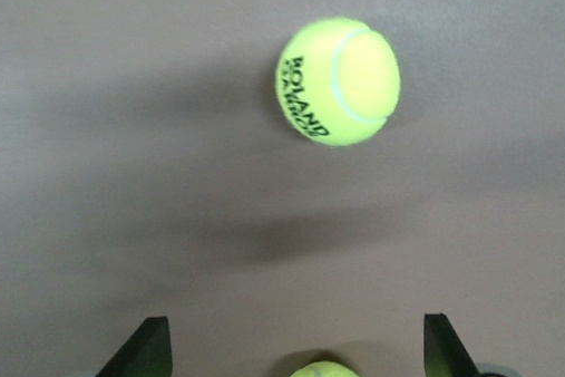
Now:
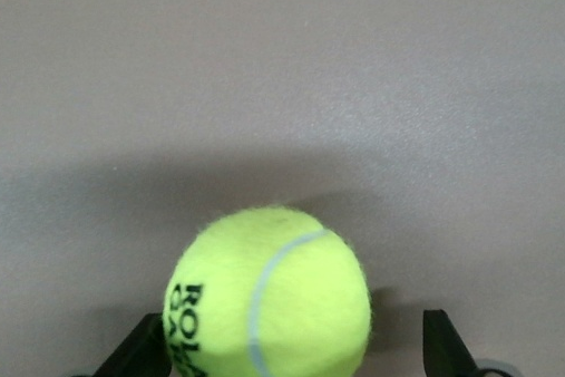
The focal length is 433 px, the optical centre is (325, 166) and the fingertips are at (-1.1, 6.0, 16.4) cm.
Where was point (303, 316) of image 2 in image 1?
[362, 71]
